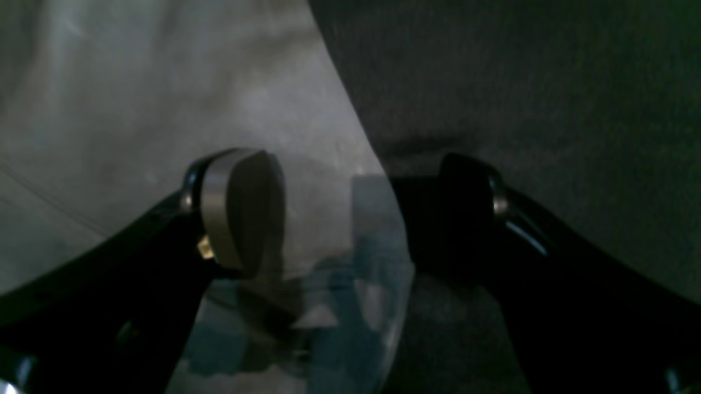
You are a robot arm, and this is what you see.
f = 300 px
**Depth check: is the spot at <63, 212> in front of the spot at <380, 250> from the camera's point of view? Answer yes or no.**
No.

**If you stretched a string from the spot at <63, 212> straight to the spot at <305, 269>, how long would it be? Roughly is fine. Spell it out.**
Four inches.

**The spot at <328, 179> — depth? Roughly is fine. Spell it out.**
Four inches.

**What is the distance between the camera and the spot at <240, 297>? Roughly is fine. Spell it out.**
Four inches.

**depth of the spot at <6, 180>
Roughly is fine. Spell it out.**
Five inches.

**Please report the distance between the lens and the spot at <207, 38>. Roughly is fine. Spell it out.**
Five inches.

